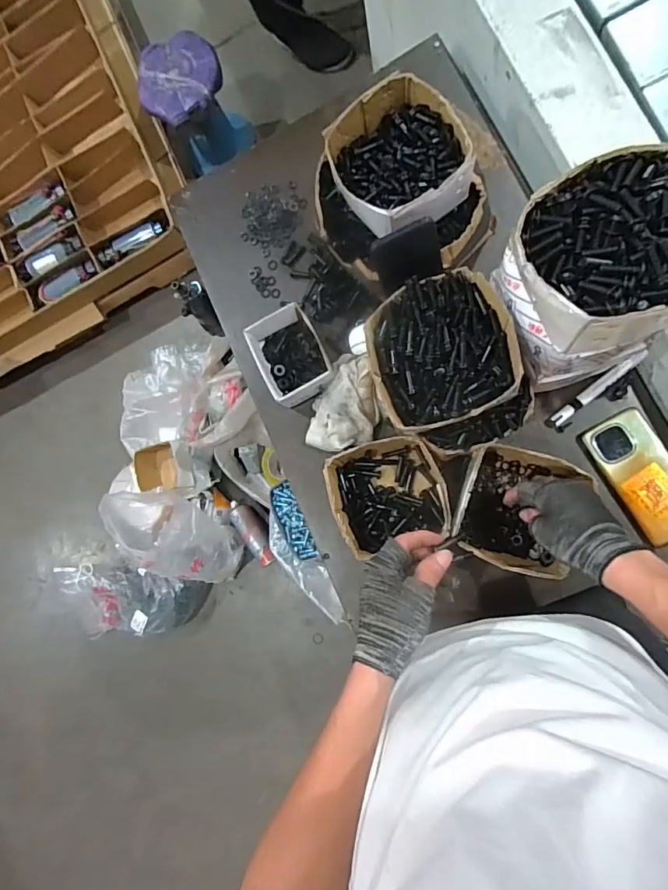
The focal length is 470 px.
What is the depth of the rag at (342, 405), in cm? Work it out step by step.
Edge pixels: (358, 356), (335, 454)
Physical span ≈ 14.1 cm
Span in pixels = √((358 − 335)² + (454 − 356)²) = 101 px
Depth = focal length × physical span / span in pixels = 470 × 14.1 / 101 = 65.6 cm
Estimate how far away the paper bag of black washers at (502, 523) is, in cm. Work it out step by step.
Edge pixels: (472, 450), (592, 482)
Physical span ≈ 15.4 cm
Span in pixels = √((592 − 472)² + (482 − 450)²) = 124 px
Depth = focal length × physical span / span in pixels = 470 × 15.4 / 124 = 58.4 cm
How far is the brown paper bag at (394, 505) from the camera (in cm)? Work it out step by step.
Edge pixels: (332, 513), (443, 477)
Physical span ≈ 15.5 cm
Span in pixels = √((443 − 332)² + (513 − 477)²) = 117 px
Depth = focal length × physical span / span in pixels = 470 × 15.5 / 117 = 62.3 cm
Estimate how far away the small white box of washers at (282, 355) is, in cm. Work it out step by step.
Edge pixels: (268, 315), (312, 398)
Physical span ≈ 13.4 cm
Span in pixels = √((312 − 268)² + (398 − 315)²) = 94 px
Depth = focal length × physical span / span in pixels = 470 × 13.4 / 94 = 67.0 cm
